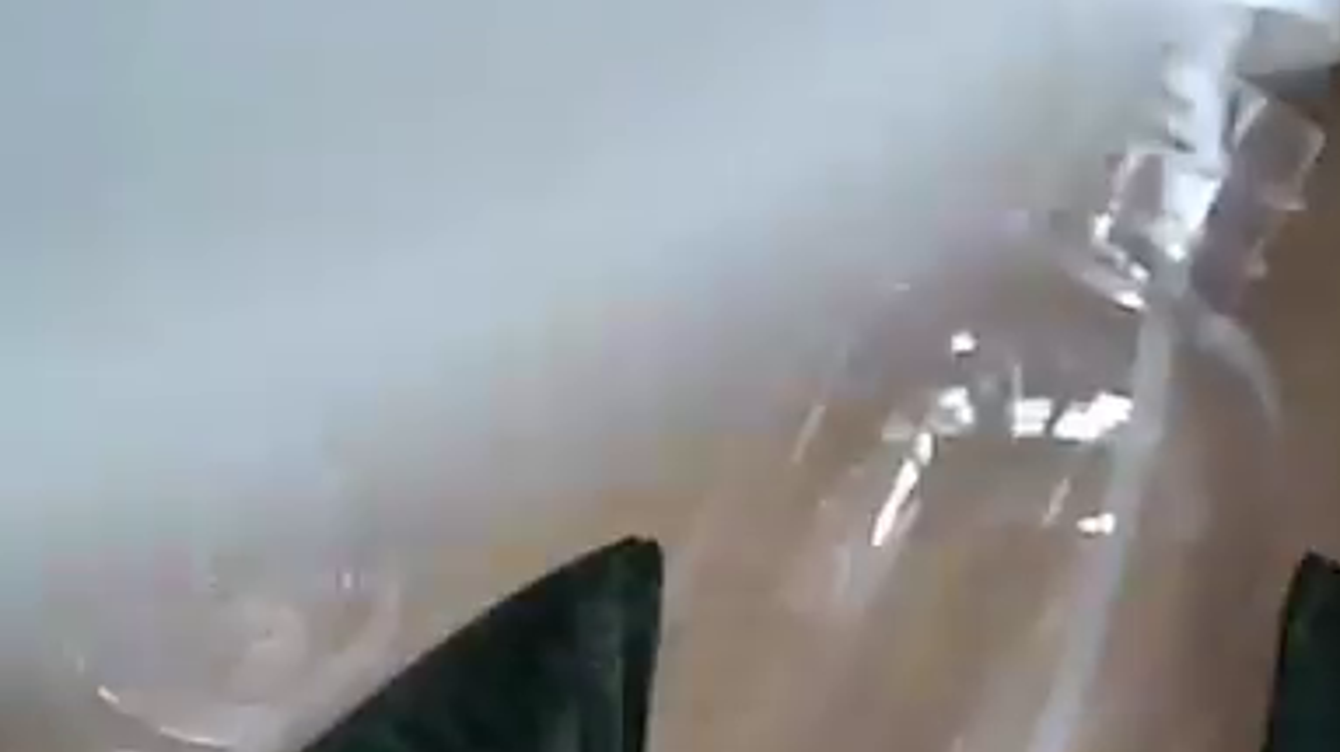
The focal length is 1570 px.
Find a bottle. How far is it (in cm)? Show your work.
Position in the image: (921, 704)
Endpoints: (753, 490), (1180, 722)
Span in pixels = √((1180 - 753)² + (722 - 490)²) = 486 px
Actual span ≈ 4.5 cm
Distance from the camera = focal length × actual span / span in pixels = 1570 × 4.5 / 486 = 14.5 cm
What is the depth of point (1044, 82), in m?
0.139
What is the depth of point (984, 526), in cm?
14.5
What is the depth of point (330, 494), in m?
0.153
